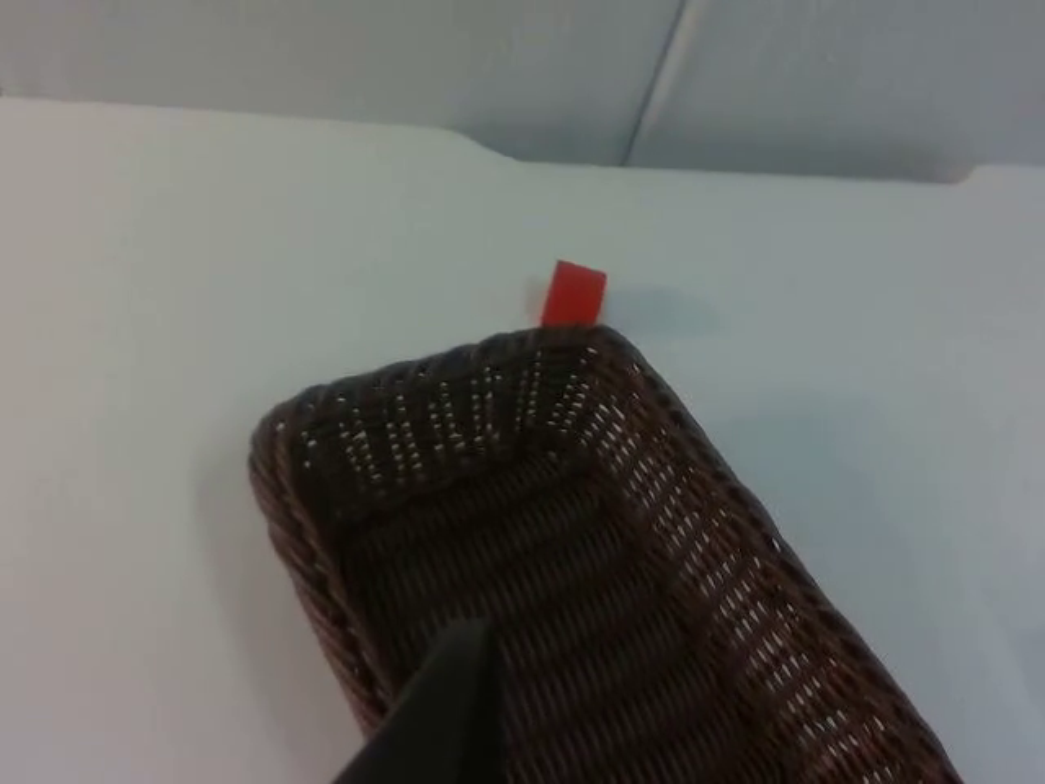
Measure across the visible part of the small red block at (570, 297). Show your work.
True span: about 2.9 cm
Opposite edges: (550, 292), (600, 306)
Span in pixels = sqrt((600 - 550)^2 + (306 - 292)^2) = 52 px
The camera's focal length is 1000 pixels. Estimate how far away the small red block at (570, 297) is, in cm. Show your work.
Distance from the camera = focal length * true span / span in pixels = 1000 * 2.9 / 52 = 55.8 cm
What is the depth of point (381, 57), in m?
0.61
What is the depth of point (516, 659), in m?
0.43
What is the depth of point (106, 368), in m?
0.48
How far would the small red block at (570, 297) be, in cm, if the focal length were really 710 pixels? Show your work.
Distance from the camera = focal length * true span / span in pixels = 710 * 2.9 / 52 = 39.6 cm
